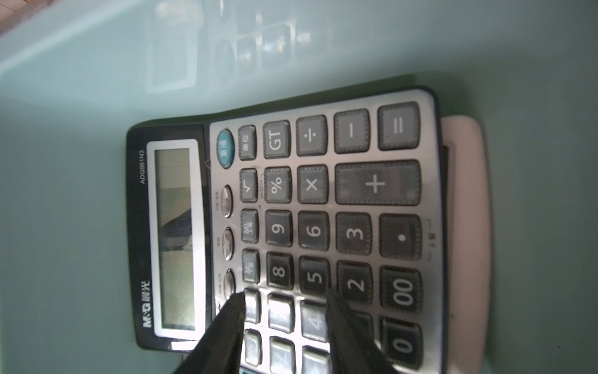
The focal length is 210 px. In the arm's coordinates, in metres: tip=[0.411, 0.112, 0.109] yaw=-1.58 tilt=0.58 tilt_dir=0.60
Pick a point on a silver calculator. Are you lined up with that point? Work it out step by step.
Silver calculator: at (323, 194)
Where the gripper would land: (295, 292)
Gap right in the image: about 0.014 m
Gap up in the image: about 0.046 m
Image right, in the arm's axes = (cos(yaw), sin(yaw)) = (cos(-1.58), sin(-1.58)) = (-0.009, -1.000)
Image up, in the arm's axes = (-sin(yaw), cos(yaw)) = (1.000, -0.009)
Move = gap right * image right + gap up * image up = 0.014 * (-0.009, -1.000) + 0.046 * (1.000, -0.009) = (0.046, -0.014) m
New position = tip + move = (0.411, 0.112) + (0.046, -0.014) = (0.457, 0.098) m
Length of the move = sqrt(0.046^2 + (-0.014)^2) = 0.048 m
Lined up (within 0.02 m)? 0.048 >= 0.02, so no
